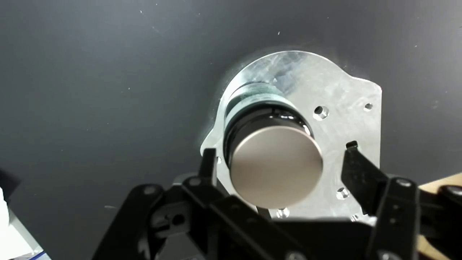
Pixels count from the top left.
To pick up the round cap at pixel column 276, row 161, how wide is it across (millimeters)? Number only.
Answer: 52
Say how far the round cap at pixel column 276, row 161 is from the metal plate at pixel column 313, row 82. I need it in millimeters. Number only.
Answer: 133
